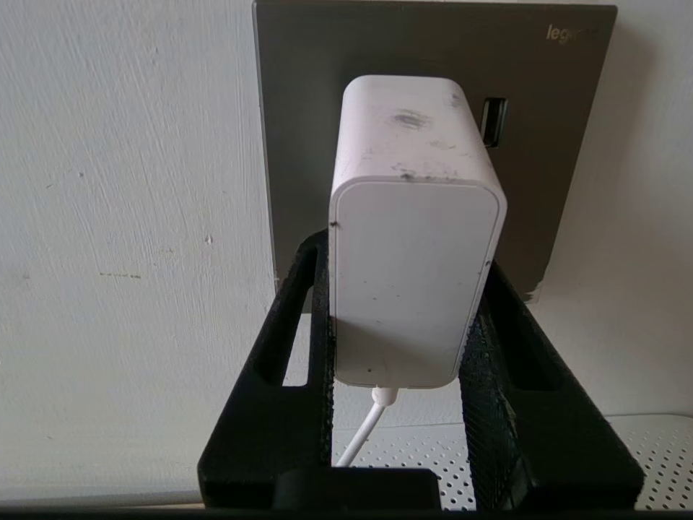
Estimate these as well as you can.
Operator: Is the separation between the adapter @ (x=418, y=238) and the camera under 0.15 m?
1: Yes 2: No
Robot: 1
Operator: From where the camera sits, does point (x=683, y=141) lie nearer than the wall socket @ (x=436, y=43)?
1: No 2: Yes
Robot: 1
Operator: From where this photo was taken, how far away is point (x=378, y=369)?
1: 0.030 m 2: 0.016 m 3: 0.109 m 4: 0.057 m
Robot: 3
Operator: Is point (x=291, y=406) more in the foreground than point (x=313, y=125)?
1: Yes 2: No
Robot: 1
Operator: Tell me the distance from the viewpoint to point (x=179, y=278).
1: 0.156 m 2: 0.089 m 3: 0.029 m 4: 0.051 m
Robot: 1
